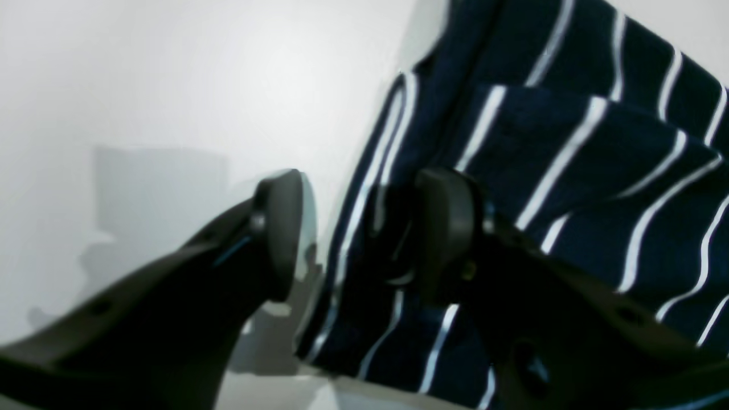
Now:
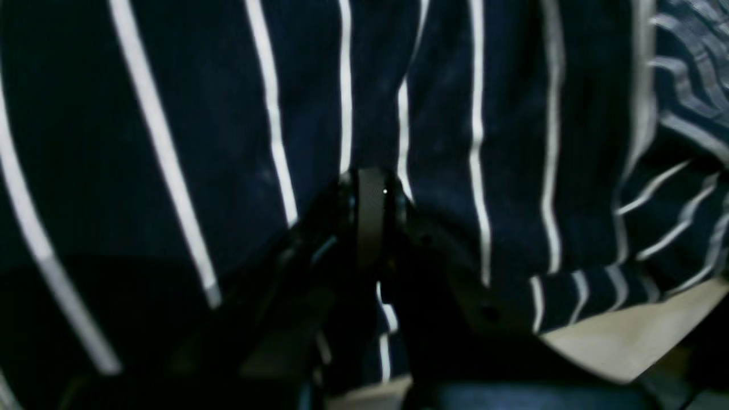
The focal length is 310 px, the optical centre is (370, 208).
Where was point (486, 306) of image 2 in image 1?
on the gripper
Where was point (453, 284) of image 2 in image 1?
on the gripper
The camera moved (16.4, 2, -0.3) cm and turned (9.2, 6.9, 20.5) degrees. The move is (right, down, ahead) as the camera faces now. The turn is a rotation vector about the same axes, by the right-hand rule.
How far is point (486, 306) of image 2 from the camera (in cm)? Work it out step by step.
In image 1: it moves with the camera, so can't triangulate
Depth ≈ 6.6 cm
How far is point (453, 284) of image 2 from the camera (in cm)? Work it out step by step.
In image 1: it moves with the camera, so can't triangulate
Depth ≈ 7.2 cm
